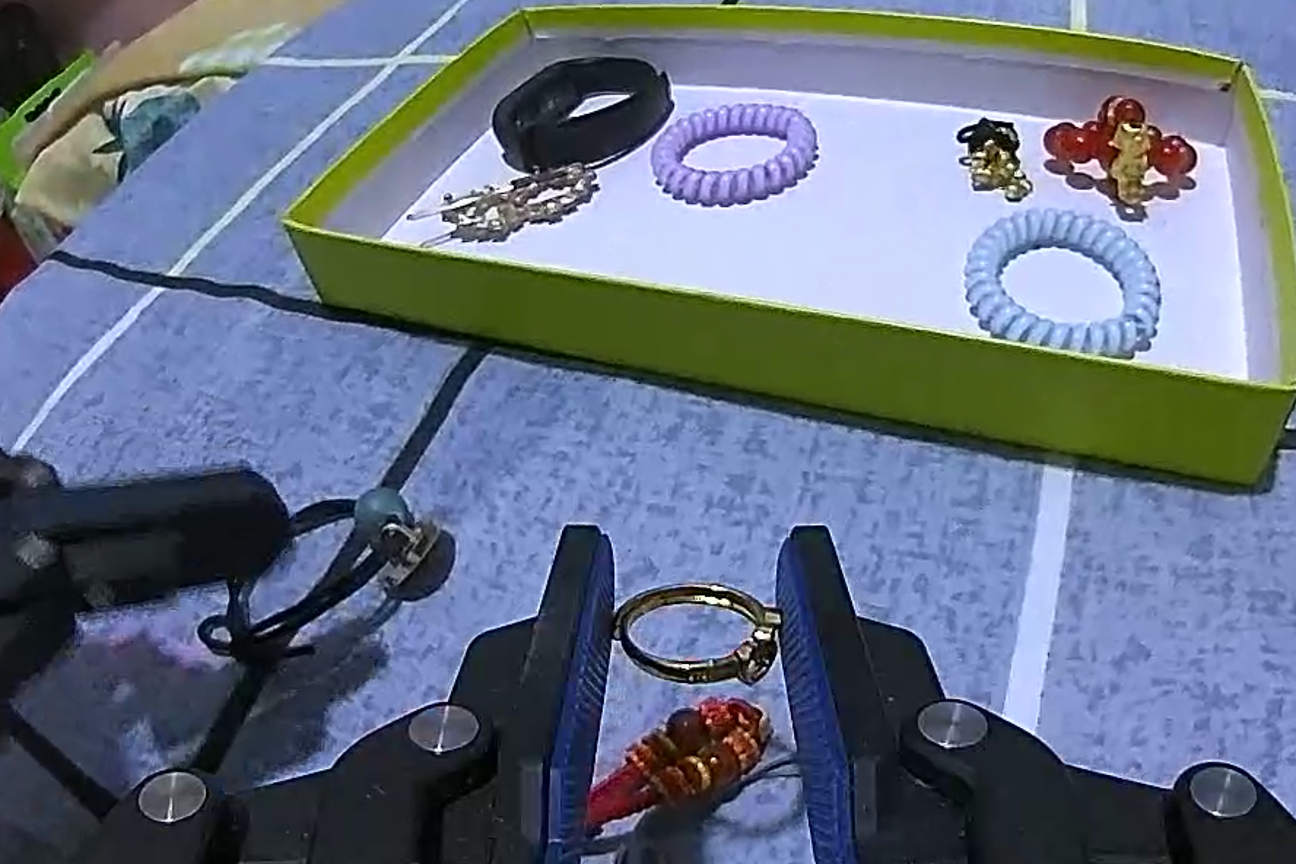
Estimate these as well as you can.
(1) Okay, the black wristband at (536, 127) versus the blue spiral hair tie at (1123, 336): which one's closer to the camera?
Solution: The blue spiral hair tie
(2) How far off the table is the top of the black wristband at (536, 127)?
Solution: ~1.7 cm
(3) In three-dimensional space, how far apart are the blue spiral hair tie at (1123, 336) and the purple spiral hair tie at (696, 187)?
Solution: ~13.6 cm
